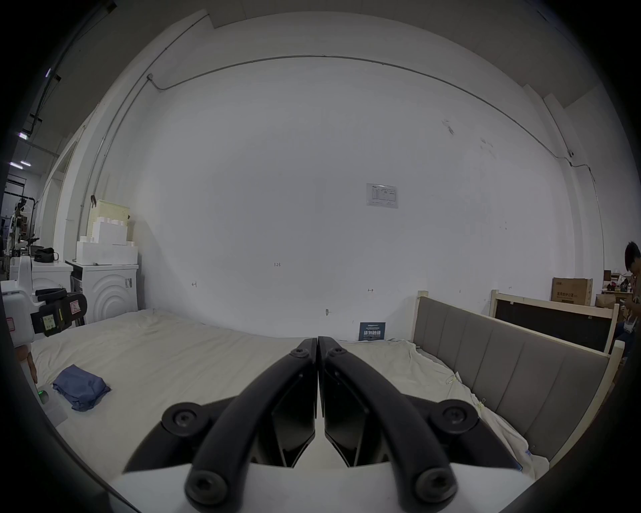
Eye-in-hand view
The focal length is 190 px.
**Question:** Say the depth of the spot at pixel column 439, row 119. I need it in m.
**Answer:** 1.220 meters

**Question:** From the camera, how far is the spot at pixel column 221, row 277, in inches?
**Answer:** 47.2 inches

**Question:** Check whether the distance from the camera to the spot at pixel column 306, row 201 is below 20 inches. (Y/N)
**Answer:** N

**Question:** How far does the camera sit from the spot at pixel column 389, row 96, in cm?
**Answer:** 123.3 centimeters

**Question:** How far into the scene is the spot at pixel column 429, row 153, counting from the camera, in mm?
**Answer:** 1215 millimeters

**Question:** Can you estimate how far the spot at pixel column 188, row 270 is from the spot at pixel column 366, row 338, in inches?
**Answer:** 54.2 inches

